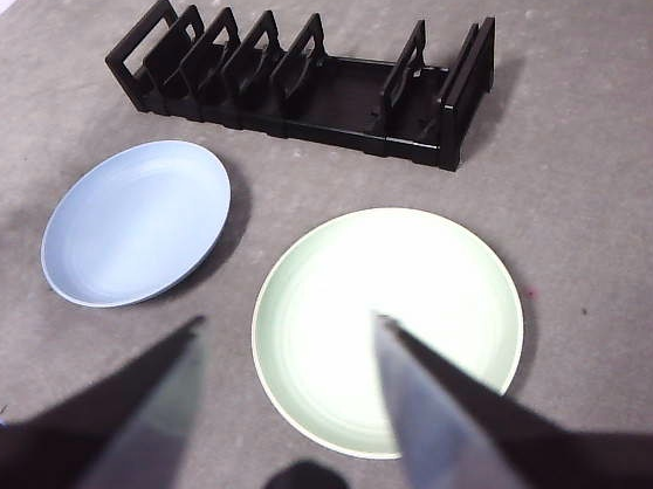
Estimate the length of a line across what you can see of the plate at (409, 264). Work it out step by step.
True size ≈ 20.0 cm
Edge pixels: (268, 396), (497, 256)
Size in the image = √((497 - 268)² + (396 - 256)²) = 268 px
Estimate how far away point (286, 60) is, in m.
0.531
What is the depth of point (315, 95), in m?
0.587
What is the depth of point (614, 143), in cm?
45.7
